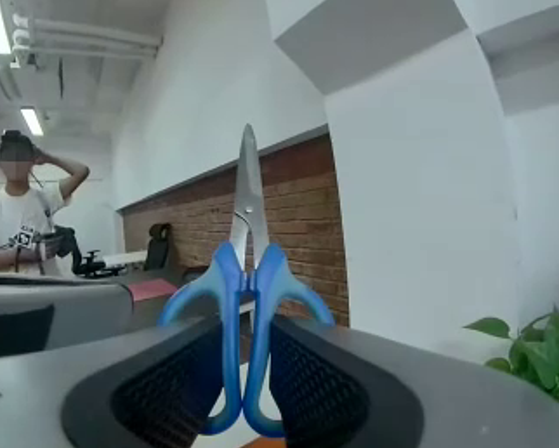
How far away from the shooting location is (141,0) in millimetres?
1657

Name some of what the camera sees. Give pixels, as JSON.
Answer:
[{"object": "scissors", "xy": [247, 308]}]

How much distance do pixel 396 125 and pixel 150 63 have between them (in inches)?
108.72

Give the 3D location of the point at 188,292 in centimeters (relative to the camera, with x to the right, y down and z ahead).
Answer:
(-4.0, 3.1, 11.1)

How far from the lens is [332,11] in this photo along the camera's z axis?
464mm

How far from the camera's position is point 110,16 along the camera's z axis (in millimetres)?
1730

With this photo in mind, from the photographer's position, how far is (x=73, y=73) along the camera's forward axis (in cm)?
237.7

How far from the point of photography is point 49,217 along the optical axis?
0.992 m

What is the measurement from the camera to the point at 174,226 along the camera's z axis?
2432 mm

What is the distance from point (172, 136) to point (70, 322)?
1986 millimetres

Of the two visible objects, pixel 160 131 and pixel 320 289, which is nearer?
pixel 320 289

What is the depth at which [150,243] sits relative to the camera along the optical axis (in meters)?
2.536

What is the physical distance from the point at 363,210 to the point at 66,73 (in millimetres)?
3784

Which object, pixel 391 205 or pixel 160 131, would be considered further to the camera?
pixel 160 131

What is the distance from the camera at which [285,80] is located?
859 millimetres

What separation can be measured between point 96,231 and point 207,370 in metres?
5.452

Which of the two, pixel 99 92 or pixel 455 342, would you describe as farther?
pixel 99 92

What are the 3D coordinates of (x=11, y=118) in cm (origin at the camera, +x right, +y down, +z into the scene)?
(-456.9, -166.5, 288.3)
